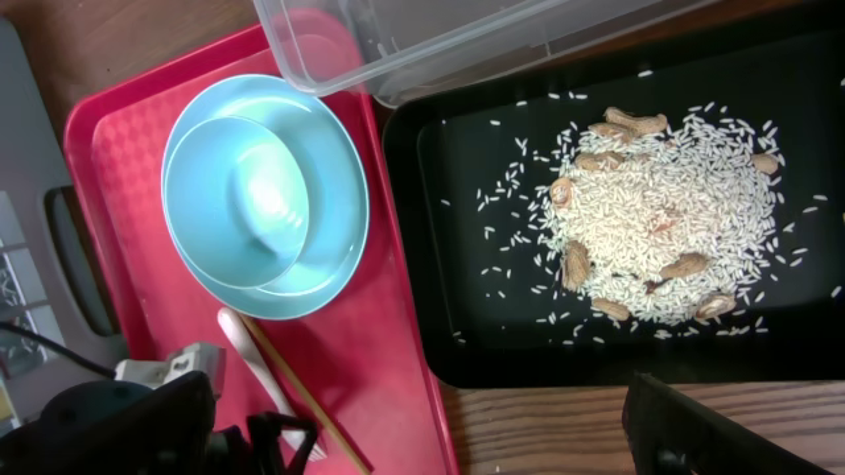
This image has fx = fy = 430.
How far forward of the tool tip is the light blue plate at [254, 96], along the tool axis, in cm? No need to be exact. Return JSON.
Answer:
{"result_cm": 26}
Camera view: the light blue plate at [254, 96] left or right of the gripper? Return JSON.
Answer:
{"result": "left"}
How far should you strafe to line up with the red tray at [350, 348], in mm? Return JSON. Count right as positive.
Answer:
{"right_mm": -56}
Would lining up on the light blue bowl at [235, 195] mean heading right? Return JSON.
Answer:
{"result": false}
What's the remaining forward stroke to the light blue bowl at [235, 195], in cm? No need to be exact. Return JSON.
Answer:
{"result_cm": 26}
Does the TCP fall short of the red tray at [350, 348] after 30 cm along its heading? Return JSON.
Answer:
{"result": false}
